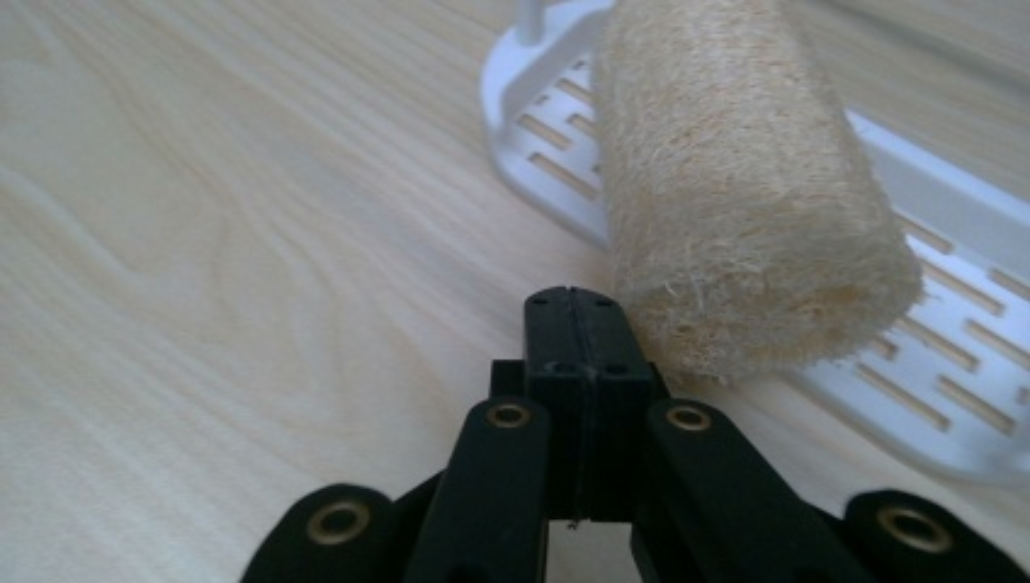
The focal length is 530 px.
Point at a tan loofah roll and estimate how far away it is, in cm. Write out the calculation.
Position in the image: (739, 183)
Edge pixels: (605, 195), (871, 170)
Apparent span = √((871 − 605)² + (195 − 170)²) = 267 px
Physical span ≈ 4.7 cm
Depth = focal length × physical span / apparent span = 530 × 4.7 / 267 = 9.3 cm
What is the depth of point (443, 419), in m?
0.118
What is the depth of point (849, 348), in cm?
10.3
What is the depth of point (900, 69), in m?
0.160
